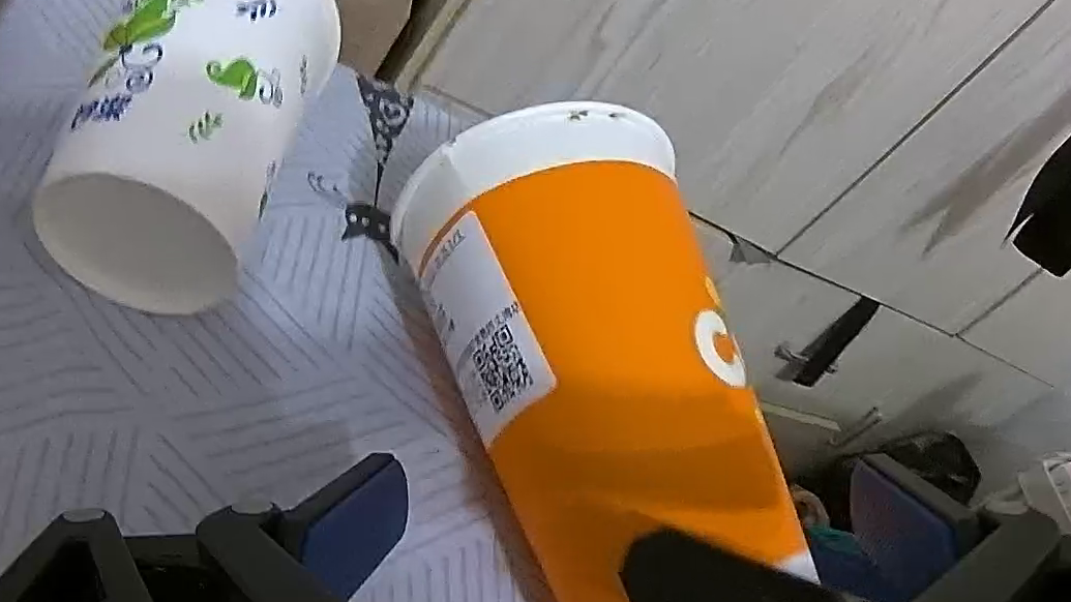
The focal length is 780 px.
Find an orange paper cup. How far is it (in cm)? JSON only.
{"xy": [546, 240], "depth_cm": 18.1}
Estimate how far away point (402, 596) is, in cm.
16.7
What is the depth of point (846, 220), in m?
0.720
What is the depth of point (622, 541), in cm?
16.2
